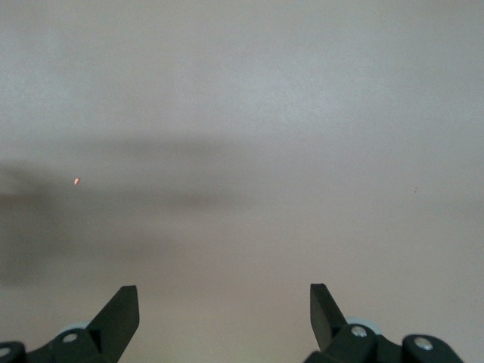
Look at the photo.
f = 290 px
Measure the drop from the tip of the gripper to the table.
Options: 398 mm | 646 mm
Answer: 398 mm
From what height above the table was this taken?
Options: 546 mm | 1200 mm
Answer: 546 mm
